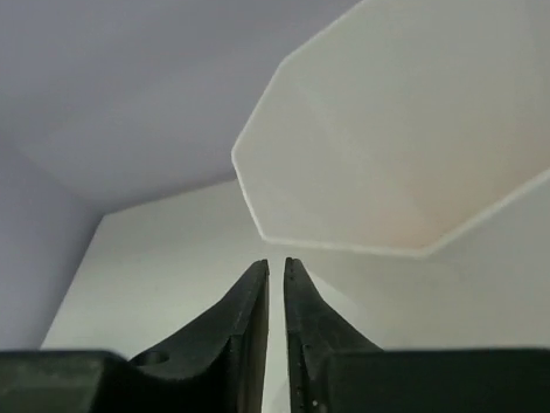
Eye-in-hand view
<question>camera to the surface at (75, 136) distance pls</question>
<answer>32.1 inches.</answer>
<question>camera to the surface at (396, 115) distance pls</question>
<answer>14.0 inches.</answer>
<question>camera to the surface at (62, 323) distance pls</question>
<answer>32.7 inches.</answer>
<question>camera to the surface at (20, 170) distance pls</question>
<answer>34.6 inches.</answer>
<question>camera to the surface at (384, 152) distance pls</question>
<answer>14.7 inches.</answer>
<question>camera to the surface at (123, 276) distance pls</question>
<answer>32.0 inches.</answer>
